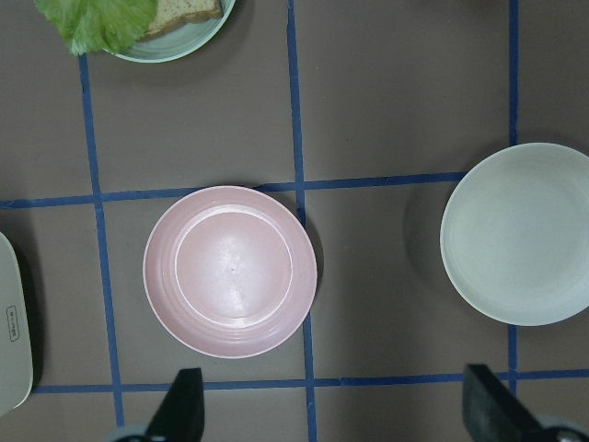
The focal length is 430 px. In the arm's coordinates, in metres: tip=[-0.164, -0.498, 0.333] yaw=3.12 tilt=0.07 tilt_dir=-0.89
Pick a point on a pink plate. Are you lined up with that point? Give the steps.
Pink plate: at (230, 266)
Where the gripper would land: (322, 252)
Error right in the picture ~ -0.111 m
Error up in the picture ~ -0.015 m
Picture right, in the arm's axes = (cos(yaw), sin(yaw)) = (cos(3.12), sin(3.12)) = (-1.000, 0.022)
Picture up, in the arm's axes = (-sin(yaw), cos(yaw)) = (-0.022, -1.000)
Move = error right * picture right + error up * picture up = -0.111 * (-1.000, 0.022) + (-0.015) * (-0.022, -1.000) = (0.111, 0.013) m
Goal = tip + move = (-0.164, -0.498) + (0.111, 0.013) = (-0.053, -0.485) m
Distance to move = sqrt(0.111**2 + 0.013**2) = 0.112 m
Lined up (within 0.02 m)? 0.112 >= 0.02, so no
